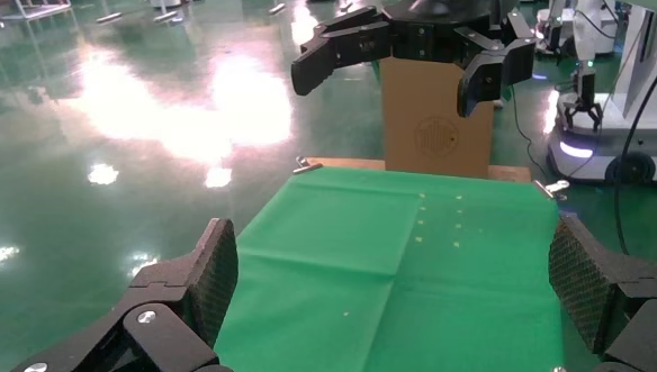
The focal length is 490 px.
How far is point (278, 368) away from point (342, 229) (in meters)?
0.310

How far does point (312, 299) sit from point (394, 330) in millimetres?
139

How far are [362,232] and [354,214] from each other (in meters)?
0.055

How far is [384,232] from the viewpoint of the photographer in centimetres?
89.0

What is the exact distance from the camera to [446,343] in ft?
2.206

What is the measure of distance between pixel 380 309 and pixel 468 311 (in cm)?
13.2

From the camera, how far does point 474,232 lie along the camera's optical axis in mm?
880

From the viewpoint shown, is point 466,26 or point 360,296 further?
point 360,296

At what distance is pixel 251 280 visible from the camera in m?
0.797

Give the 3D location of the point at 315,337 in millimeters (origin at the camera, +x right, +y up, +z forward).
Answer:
(-17, -217, 691)

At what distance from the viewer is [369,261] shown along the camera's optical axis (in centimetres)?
82.5

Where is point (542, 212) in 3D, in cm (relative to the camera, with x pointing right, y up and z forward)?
(41.6, -5.2, 92.1)

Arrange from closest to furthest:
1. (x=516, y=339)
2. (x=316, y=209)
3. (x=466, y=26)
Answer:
(x=466, y=26)
(x=516, y=339)
(x=316, y=209)

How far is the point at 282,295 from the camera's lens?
30.12 inches

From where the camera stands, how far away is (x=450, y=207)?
3.105 ft

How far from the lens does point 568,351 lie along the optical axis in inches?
25.62
